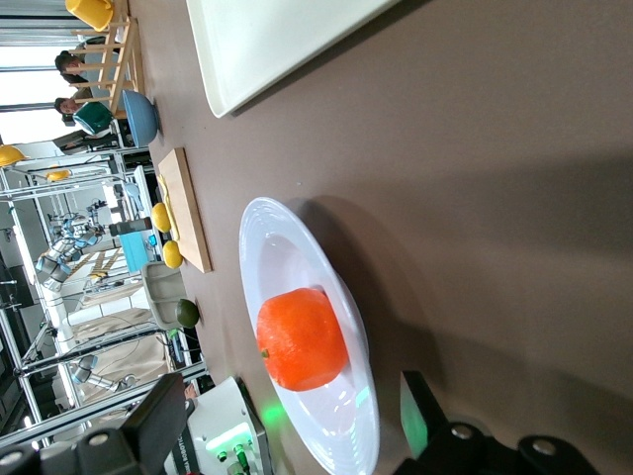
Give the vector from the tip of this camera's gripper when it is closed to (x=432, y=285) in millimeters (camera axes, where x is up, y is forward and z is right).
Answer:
(36, 30, 69)

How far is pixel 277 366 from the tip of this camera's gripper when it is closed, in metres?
0.108

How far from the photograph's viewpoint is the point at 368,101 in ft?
0.669

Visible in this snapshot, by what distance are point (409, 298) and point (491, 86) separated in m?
0.116

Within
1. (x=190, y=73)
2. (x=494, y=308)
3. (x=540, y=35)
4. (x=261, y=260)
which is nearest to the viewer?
(x=540, y=35)

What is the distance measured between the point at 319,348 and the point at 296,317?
0.027 meters

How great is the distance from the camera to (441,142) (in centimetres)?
16.7

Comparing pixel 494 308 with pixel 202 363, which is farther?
pixel 202 363

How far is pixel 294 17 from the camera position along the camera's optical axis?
242mm

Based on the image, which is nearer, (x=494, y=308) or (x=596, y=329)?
(x=596, y=329)

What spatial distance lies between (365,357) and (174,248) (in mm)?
975

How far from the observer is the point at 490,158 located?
0.486 ft

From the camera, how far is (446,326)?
19.2 centimetres

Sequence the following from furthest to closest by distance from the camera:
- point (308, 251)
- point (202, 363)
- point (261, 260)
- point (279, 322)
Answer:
1. point (202, 363)
2. point (261, 260)
3. point (279, 322)
4. point (308, 251)

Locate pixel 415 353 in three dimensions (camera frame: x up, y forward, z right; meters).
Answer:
(-0.066, 0.221, 0.056)

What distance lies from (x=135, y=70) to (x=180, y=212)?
0.391 meters

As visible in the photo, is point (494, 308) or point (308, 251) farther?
point (308, 251)

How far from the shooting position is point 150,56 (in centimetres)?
77.9

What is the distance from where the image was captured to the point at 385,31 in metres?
0.180

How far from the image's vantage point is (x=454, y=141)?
0.161 metres

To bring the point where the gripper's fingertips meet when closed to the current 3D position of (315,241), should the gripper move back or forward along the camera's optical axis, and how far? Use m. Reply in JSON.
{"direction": "forward", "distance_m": 0.055}

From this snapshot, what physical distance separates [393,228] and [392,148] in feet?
0.141

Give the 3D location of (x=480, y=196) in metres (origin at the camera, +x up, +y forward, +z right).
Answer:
(0.017, 0.157, 0.066)

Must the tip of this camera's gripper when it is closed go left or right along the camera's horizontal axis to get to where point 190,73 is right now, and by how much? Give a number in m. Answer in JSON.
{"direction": "left", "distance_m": 0.167}

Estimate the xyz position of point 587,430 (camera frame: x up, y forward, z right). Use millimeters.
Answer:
(-70, 139, 98)

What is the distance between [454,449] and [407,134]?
136 mm

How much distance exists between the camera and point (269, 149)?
0.339m
